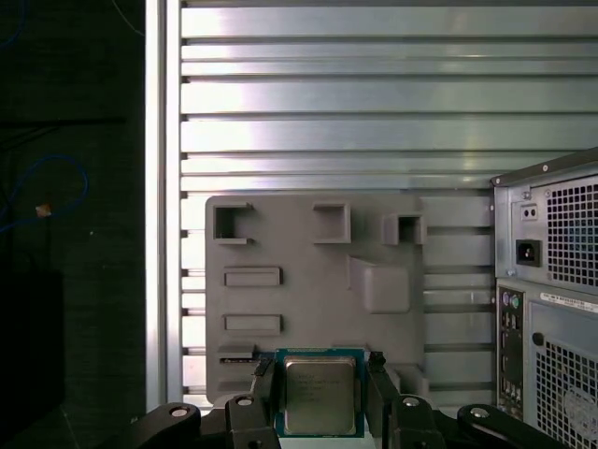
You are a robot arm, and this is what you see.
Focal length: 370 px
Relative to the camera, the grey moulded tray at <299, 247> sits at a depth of 0.372m.
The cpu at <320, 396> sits 0.152m from the camera.
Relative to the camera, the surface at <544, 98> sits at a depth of 0.380m.
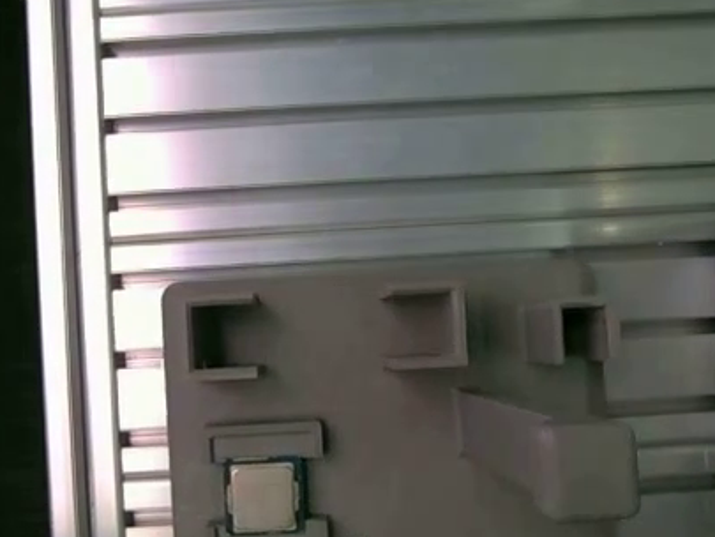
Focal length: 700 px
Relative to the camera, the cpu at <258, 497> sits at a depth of 0.324m.
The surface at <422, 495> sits 0.346m from the camera.
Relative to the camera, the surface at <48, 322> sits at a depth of 0.340m.
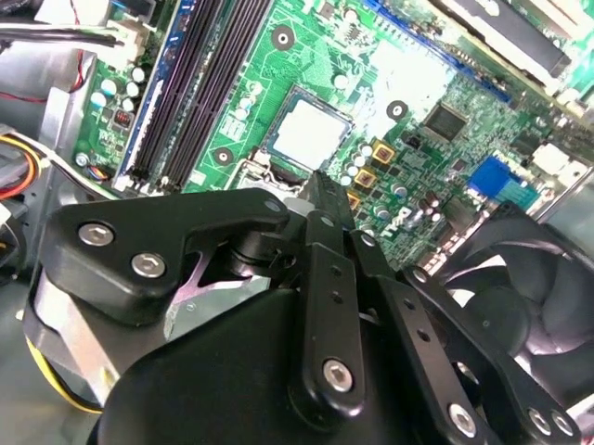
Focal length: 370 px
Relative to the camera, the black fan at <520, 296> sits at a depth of 0.158m.
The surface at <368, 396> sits 0.072m from the camera.
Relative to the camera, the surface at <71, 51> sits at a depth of 0.204m.
